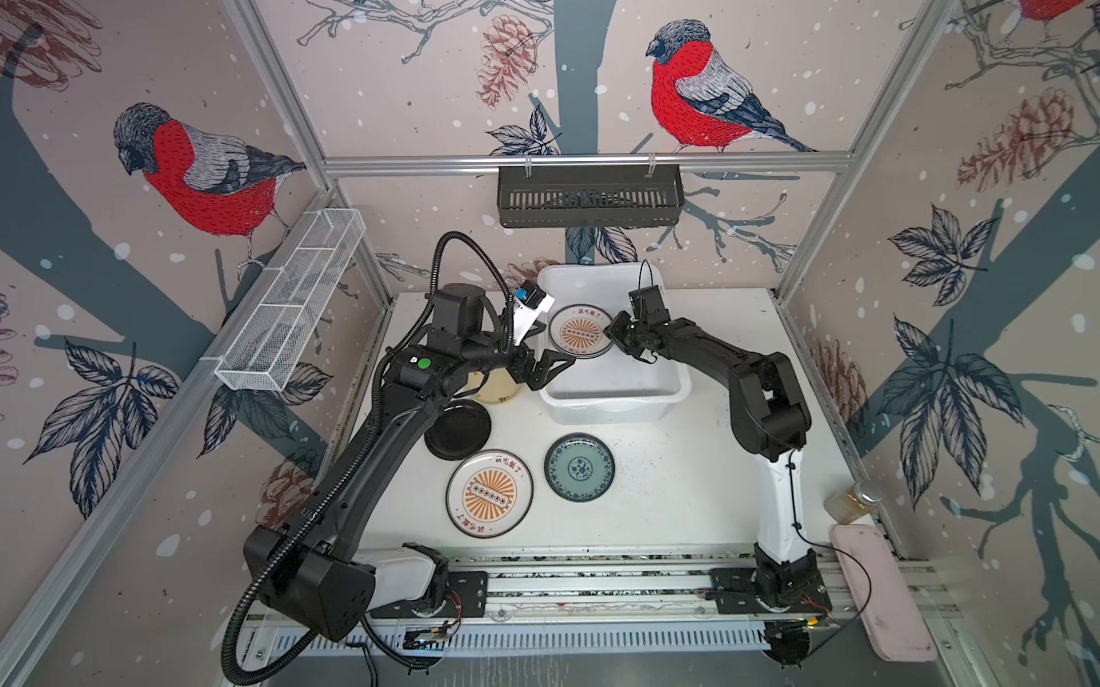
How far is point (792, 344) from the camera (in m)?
1.12
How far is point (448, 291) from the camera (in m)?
0.55
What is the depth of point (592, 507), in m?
0.85
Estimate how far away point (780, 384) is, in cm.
59.2
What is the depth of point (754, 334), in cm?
114.1
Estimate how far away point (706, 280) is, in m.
1.25
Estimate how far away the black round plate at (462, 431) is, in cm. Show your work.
Opposite edges: (442, 458), (481, 404)
Real size ≈ 14.1 cm
Size in the image = √((481 - 442)² + (458 - 404)²) = 67 px
Focal length ≈ 420 px
Distance from the camera = focal length · real size / size in the image = 420 · 14.1 / 67 = 88.4 cm
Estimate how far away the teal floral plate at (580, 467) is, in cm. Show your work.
Opposite edges: (580, 432), (580, 502)
Real size ≈ 14.7 cm
Size in the image = 502 - 432 = 70 px
Distance from the camera = focal length · real size / size in the image = 420 · 14.7 / 70 = 88.2 cm
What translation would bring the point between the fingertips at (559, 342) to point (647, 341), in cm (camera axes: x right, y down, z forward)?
17.0, 0.1, 10.5
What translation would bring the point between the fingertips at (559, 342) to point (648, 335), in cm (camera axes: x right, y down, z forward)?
17.2, -1.2, 10.1
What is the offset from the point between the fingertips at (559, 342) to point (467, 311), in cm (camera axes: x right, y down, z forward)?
-12.0, -4.6, -15.4
